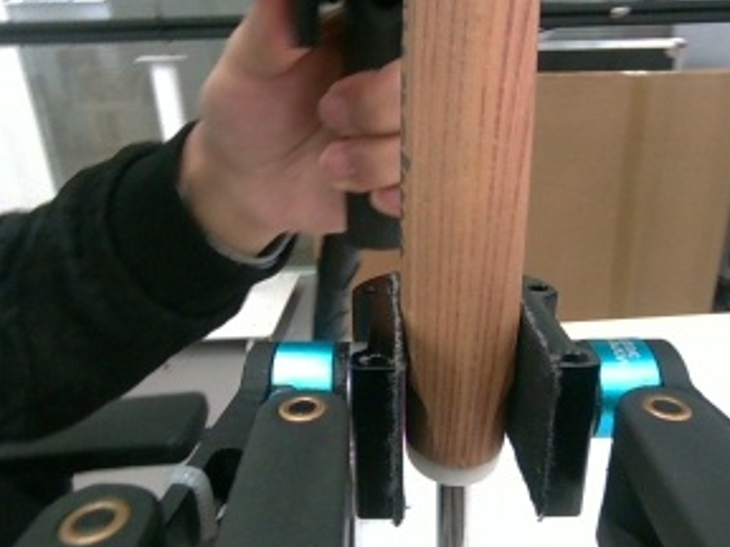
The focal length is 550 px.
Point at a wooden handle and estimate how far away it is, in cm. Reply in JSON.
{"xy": [470, 34], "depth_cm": 7.3}
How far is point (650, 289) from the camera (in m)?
1.892
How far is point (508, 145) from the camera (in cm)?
7.8
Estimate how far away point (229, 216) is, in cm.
22.8
